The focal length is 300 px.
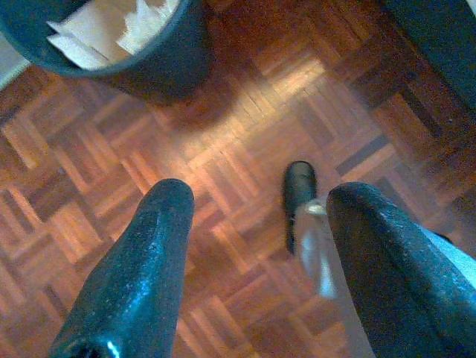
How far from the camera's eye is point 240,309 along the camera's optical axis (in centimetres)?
65.4

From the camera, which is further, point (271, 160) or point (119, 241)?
point (271, 160)

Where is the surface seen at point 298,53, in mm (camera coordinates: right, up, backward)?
(134, 270, -634)

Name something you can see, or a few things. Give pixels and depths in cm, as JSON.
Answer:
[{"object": "bin", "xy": [111, 36], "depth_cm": 55.3}]

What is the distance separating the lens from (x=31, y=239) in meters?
0.72

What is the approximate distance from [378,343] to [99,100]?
0.75m

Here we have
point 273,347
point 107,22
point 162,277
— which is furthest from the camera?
point 273,347

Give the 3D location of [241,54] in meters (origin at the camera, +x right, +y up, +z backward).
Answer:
(0.013, 0.272, -0.649)

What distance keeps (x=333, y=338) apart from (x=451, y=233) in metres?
0.33

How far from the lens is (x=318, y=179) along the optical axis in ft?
2.07

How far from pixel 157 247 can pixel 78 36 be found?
0.60 meters

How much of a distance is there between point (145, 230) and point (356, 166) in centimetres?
61.6

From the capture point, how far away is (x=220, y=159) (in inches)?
25.91

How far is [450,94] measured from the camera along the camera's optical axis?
59.7 cm

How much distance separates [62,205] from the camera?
2.327ft

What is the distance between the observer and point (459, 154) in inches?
23.44

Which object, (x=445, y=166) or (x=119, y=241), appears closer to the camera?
(x=119, y=241)

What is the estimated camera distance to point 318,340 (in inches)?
25.01
